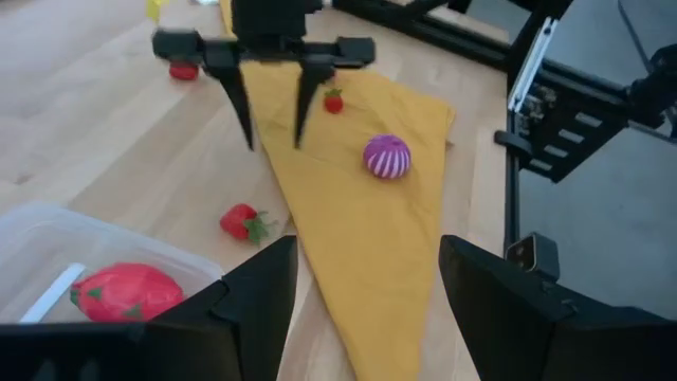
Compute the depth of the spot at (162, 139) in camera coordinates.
0.377 m.
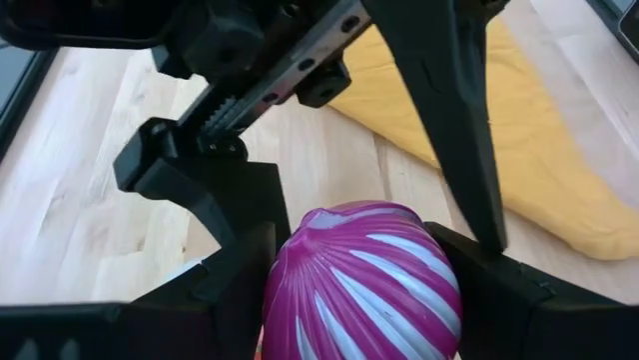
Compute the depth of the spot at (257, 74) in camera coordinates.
0.122 m.
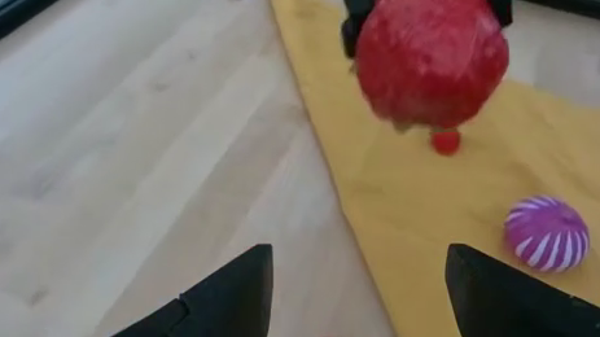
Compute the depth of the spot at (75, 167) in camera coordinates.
0.365 m.
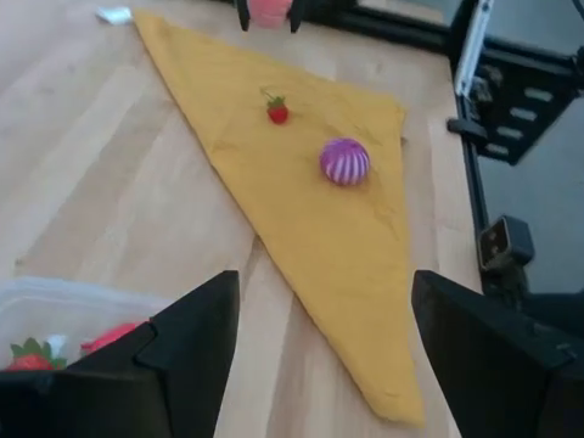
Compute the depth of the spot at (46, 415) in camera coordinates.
0.036 m.
